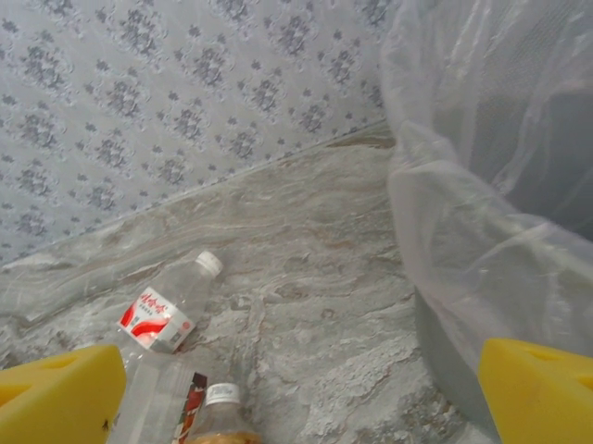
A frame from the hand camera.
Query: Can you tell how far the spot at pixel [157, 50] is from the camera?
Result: Maybe 42.9 cm.
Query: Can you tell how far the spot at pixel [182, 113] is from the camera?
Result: Maybe 49.3 cm.
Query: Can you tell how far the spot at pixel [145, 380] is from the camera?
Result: Maybe 32.7 cm.
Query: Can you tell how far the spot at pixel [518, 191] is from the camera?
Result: Maybe 30.5 cm.
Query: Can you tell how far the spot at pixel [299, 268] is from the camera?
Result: Maybe 43.8 cm.
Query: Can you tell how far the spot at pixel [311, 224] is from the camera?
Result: Maybe 47.7 cm.
